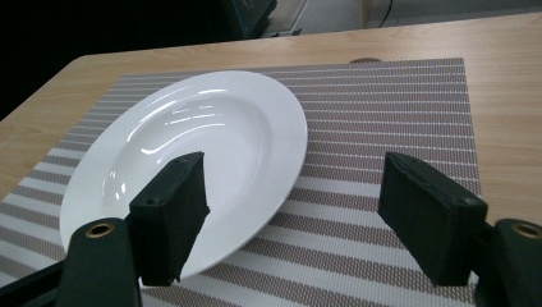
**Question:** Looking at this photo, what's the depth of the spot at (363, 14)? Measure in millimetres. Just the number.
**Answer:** 1448

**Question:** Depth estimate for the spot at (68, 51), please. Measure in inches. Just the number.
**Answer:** 44.2

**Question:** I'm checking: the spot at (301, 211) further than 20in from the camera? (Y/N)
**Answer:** N

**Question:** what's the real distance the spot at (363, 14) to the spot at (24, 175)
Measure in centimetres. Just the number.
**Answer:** 155.8

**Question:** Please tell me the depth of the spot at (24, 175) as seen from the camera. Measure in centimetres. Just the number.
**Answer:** 33.2

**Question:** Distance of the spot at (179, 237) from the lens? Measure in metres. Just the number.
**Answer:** 0.074

